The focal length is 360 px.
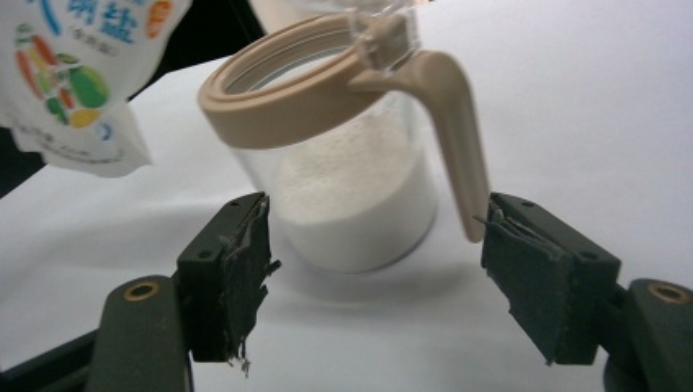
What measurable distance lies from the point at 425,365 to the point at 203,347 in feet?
0.283

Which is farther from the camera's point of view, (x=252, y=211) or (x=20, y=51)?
(x=20, y=51)

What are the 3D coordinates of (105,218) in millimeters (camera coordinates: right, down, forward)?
(-197, 18, 289)

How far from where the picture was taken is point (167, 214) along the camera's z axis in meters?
0.262

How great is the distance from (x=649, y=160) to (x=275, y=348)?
7.31 inches

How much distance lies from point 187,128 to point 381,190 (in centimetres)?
31.0

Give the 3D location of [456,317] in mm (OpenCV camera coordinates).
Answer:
(43, 47, 136)

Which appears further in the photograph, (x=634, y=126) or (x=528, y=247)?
(x=634, y=126)

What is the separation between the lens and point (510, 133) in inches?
7.97

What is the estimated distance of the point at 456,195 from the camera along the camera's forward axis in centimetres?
11.2

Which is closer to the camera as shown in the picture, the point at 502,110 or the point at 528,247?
the point at 528,247

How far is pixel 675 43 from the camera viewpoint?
0.697ft

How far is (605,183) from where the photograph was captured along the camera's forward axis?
15.7 cm

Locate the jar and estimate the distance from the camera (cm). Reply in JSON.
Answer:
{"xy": [352, 164], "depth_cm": 12.5}

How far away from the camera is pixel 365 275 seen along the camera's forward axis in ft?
0.539

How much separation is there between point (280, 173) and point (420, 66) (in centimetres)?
6.0

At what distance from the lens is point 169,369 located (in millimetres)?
50

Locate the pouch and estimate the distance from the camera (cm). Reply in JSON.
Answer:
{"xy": [89, 74], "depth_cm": 17.0}

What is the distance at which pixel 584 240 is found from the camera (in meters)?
0.071
